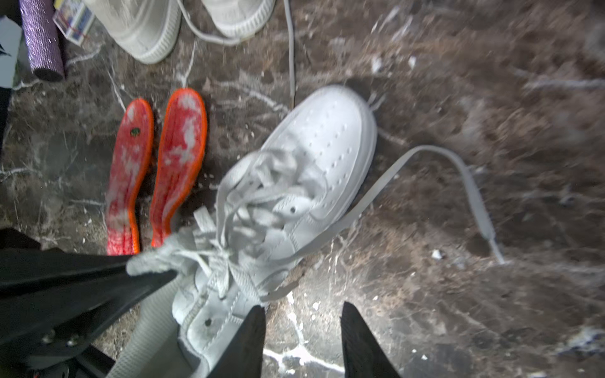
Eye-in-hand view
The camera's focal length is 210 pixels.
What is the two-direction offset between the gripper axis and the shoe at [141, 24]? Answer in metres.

0.189 m to the left, 0.144 m up.

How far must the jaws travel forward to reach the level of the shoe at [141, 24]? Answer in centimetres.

Approximately 24.5 cm.

